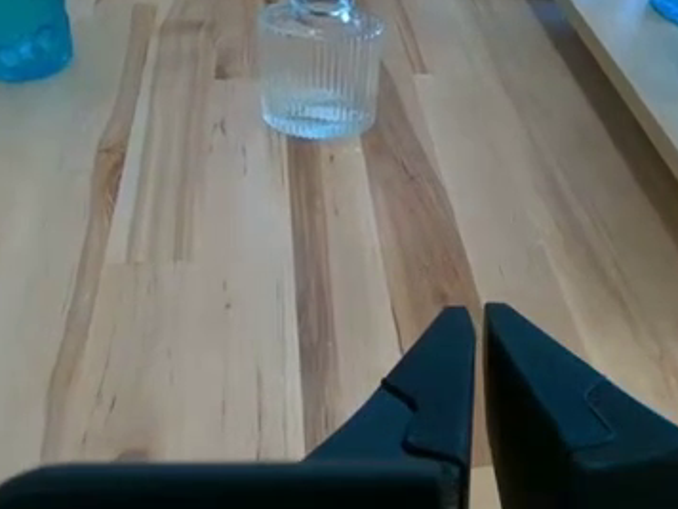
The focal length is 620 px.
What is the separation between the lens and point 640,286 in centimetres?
30.6

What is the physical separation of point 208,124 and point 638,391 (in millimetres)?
277

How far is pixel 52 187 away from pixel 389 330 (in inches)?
7.52

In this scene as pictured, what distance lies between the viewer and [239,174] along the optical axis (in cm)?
34.9

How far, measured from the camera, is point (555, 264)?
315 mm

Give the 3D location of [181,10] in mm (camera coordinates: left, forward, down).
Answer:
(115, 466, -181)

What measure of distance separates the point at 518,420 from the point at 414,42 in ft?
1.382

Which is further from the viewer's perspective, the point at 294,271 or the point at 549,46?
the point at 549,46

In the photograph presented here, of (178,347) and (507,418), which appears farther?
(178,347)

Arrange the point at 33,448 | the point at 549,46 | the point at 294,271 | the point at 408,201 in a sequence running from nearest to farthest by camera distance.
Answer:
the point at 33,448 < the point at 294,271 < the point at 408,201 < the point at 549,46

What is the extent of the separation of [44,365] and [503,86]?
12.76 inches

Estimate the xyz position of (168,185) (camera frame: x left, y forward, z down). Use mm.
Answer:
(89, 341, -37)

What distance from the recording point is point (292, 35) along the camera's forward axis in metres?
0.330

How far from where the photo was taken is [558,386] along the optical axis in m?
0.071

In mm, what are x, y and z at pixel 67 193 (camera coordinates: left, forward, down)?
(138, 335, -32)

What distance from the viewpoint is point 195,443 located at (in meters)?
0.249

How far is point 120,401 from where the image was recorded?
260 mm

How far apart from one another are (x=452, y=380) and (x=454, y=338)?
0.014 meters

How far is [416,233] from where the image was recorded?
326 millimetres

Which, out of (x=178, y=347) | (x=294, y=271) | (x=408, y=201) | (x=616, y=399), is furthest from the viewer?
(x=408, y=201)

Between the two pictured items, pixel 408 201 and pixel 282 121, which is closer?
pixel 408 201

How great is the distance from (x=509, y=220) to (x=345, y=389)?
138 millimetres

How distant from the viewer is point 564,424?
62 mm
